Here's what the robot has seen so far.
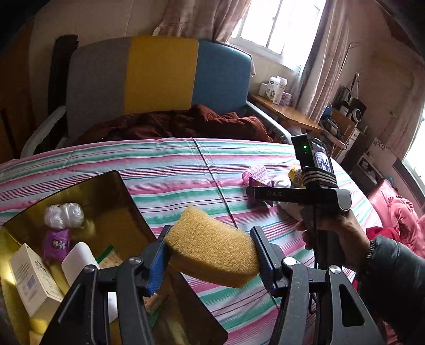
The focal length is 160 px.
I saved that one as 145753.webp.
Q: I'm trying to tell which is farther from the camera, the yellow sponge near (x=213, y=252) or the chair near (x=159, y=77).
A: chair
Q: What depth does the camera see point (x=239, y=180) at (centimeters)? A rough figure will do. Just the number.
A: 36
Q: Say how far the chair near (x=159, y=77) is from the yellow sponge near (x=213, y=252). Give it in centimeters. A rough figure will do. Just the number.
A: 89
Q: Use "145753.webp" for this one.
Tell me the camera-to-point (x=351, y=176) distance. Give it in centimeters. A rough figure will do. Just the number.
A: 170
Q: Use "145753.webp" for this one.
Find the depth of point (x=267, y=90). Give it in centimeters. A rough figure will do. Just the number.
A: 115
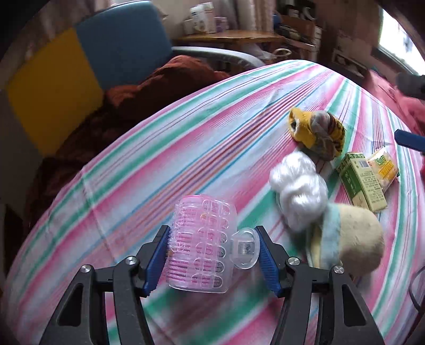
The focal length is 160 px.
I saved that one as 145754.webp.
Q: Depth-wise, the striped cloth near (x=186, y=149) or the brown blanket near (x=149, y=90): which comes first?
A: striped cloth
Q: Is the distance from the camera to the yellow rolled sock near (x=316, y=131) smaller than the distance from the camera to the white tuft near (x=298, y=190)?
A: No
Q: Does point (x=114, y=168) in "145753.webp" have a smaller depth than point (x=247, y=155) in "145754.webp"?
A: No
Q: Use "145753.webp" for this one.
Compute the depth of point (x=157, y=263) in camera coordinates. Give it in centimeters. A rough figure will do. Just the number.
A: 8
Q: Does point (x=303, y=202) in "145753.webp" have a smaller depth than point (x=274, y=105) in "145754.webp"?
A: Yes
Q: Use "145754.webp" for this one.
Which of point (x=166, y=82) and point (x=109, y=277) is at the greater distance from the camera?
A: point (x=166, y=82)
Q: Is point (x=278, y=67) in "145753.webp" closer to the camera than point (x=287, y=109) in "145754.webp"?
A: No
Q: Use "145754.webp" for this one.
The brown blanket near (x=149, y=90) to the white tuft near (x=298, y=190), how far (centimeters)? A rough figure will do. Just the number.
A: 32
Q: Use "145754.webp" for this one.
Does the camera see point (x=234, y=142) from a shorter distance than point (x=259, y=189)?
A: No
